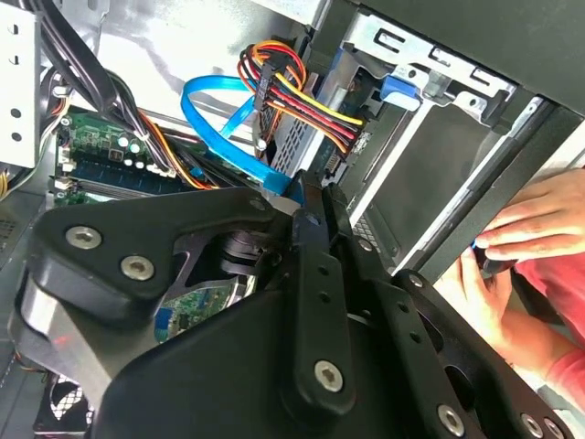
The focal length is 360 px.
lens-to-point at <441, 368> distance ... 77 mm
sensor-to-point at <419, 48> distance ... 136 mm
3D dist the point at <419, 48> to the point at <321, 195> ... 67 mm
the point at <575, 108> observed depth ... 158 mm
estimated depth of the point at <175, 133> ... 311 mm
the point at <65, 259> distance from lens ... 63 mm
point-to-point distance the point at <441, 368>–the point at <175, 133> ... 288 mm
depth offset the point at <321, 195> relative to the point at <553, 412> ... 58 mm
